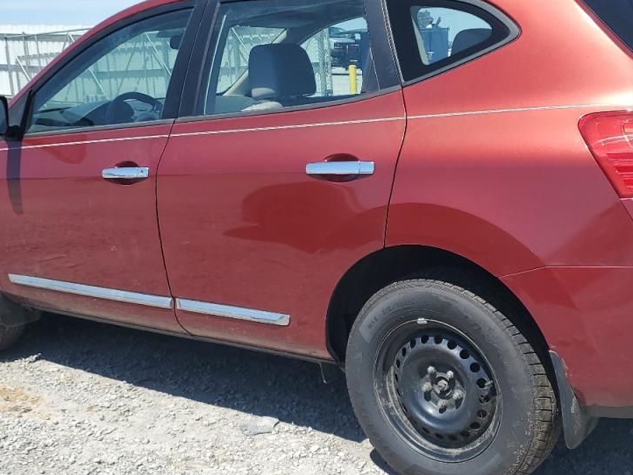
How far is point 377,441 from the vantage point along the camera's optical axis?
3.51 meters

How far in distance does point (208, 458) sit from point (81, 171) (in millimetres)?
1448

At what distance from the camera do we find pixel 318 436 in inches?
159

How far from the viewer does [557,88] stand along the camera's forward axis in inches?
116

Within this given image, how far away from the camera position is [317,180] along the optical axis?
11.3ft

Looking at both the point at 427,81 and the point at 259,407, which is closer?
the point at 427,81

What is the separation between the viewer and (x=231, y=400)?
4470mm

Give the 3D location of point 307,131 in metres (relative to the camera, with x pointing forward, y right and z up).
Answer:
(3.52, -0.03, 0.40)

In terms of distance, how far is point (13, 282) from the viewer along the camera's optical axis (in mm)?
4815

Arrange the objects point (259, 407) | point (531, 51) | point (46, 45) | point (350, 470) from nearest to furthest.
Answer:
point (531, 51) → point (350, 470) → point (259, 407) → point (46, 45)

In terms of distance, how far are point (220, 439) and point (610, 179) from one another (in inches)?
83.6

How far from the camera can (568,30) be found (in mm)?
3004

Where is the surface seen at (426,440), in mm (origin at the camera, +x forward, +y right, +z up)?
(3416, 411, -757)

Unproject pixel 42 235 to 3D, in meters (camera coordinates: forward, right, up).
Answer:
(4.55, -1.34, 0.01)

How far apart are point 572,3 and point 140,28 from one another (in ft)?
7.03

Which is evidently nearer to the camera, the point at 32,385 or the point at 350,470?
the point at 350,470

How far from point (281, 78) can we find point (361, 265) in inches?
35.0

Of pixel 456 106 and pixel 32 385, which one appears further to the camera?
pixel 32 385

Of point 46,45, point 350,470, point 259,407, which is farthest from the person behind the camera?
point 46,45

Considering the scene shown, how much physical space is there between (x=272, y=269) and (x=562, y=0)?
1.49 m

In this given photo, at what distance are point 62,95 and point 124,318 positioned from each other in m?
1.16

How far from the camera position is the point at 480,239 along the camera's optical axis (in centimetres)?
304

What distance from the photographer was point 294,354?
378 centimetres
